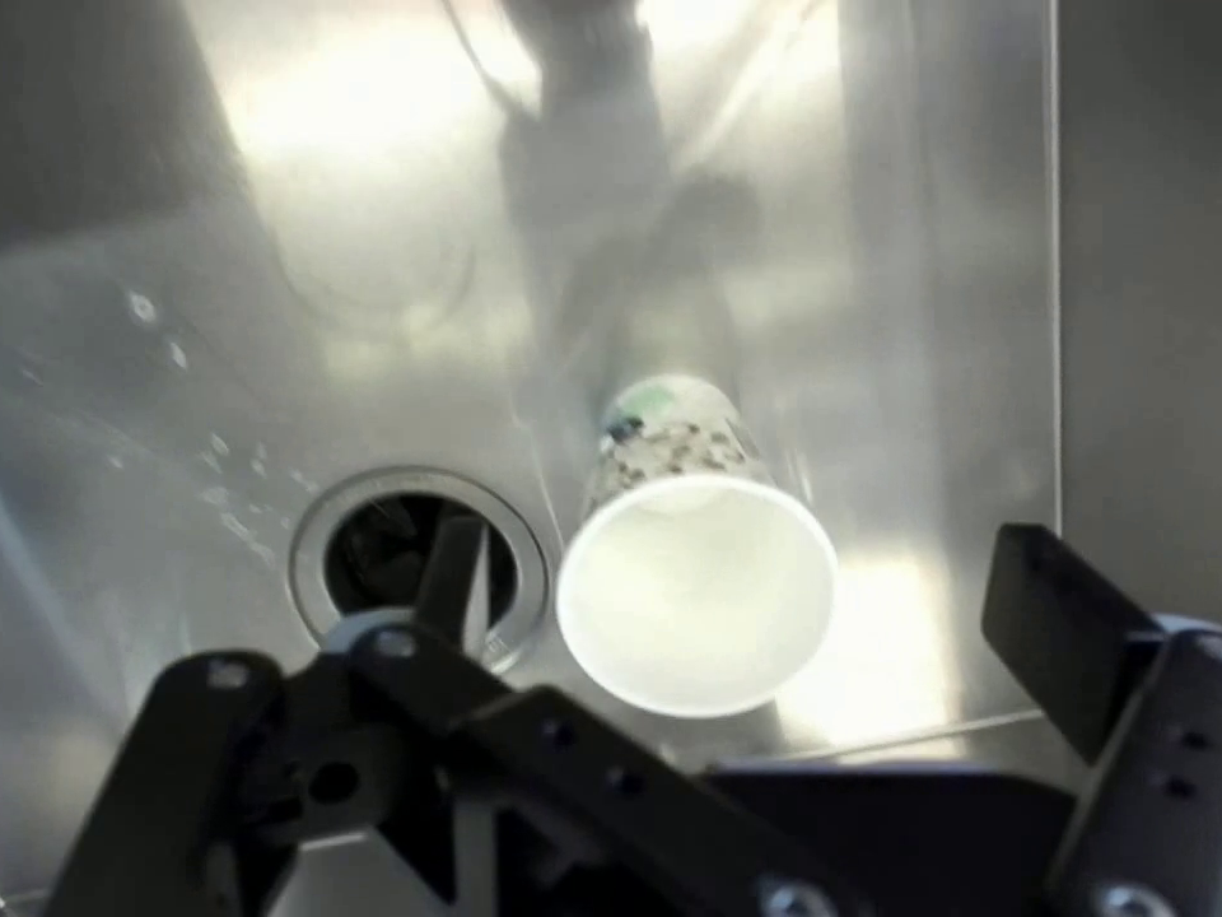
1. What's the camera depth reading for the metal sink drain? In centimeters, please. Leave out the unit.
42.3
